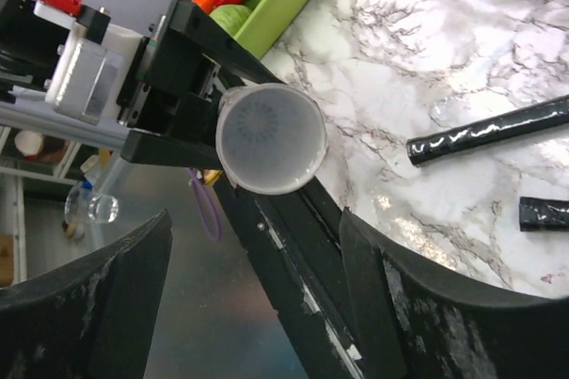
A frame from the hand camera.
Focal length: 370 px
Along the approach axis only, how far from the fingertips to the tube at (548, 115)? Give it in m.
Looks like 0.147 meters.
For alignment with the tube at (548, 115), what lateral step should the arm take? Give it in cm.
23.8 centimeters to the right, approximately.
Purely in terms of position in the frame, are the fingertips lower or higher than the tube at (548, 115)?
In the frame, the fingertips appear lower than the tube at (548, 115).
